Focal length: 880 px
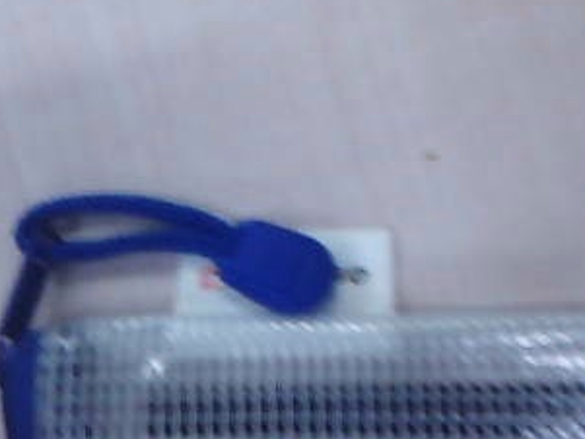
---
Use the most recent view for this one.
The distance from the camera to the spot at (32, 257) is 172 mm.
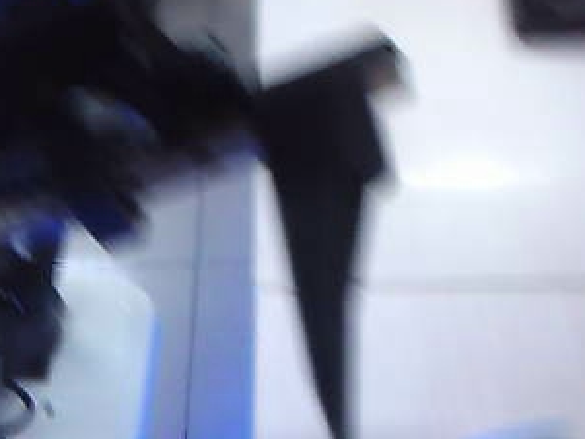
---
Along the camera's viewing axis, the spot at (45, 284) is 450 mm out.
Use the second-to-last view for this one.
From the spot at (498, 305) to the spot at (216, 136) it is 62 mm.
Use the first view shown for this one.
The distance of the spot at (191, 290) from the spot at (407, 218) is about 43 mm.
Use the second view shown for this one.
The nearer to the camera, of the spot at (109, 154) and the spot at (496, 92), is the spot at (109, 154).
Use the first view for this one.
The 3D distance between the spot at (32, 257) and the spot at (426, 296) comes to 76 mm.
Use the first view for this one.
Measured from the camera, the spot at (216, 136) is 173 mm away.
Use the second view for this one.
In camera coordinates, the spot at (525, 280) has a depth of 555 mm.
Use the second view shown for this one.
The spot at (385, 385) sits 522 mm from the camera.
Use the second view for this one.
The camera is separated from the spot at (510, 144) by 612 mm.
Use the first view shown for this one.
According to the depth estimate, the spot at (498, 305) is 159 mm from the camera.
